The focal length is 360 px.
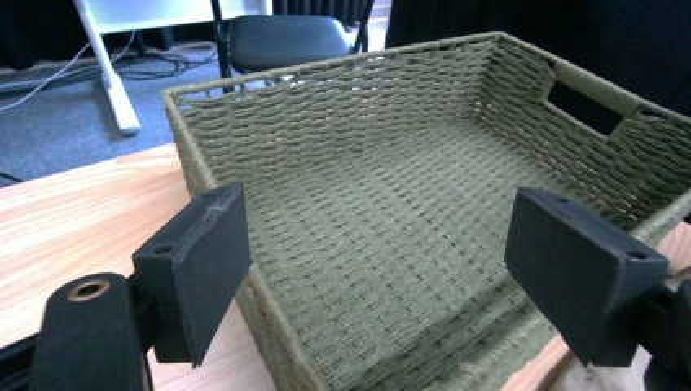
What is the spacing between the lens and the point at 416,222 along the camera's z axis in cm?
34.1

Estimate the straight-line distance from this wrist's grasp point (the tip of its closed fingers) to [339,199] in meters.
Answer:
0.241

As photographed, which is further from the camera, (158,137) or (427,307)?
(158,137)

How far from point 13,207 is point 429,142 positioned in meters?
0.429

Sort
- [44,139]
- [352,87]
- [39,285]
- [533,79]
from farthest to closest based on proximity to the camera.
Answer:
[44,139], [533,79], [352,87], [39,285]

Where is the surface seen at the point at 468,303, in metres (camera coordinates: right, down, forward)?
(0.098, 0.086, 0.282)

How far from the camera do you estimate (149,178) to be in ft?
1.182

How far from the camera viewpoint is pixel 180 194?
13.71 inches

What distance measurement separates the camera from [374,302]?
0.276 meters

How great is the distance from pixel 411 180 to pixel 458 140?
109 millimetres

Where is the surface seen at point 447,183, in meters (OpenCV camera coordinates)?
(0.111, -0.014, 0.387)

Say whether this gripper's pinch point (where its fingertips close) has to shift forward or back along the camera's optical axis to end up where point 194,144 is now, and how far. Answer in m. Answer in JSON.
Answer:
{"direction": "forward", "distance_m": 0.099}

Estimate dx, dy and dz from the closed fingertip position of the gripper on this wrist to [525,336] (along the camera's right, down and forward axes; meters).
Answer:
(0.062, 0.048, 0.026)

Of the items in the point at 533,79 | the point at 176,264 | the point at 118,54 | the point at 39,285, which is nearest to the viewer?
the point at 176,264

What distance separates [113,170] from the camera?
1.193 feet

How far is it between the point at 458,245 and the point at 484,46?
0.819 feet

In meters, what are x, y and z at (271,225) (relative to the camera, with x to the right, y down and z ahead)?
(-0.067, 0.027, 0.321)

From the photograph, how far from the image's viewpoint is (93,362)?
0.156 ft

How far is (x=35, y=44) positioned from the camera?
5.129ft

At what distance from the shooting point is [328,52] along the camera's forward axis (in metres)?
1.038

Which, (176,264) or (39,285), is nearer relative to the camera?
(176,264)

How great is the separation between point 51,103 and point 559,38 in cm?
197.1

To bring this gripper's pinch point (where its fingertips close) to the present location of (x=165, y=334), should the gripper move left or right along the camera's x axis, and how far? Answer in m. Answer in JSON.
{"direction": "left", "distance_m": 0.044}

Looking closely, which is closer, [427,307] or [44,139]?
[427,307]

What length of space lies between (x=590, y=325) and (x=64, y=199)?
0.408 m

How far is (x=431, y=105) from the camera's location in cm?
43.1

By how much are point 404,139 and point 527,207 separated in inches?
14.08
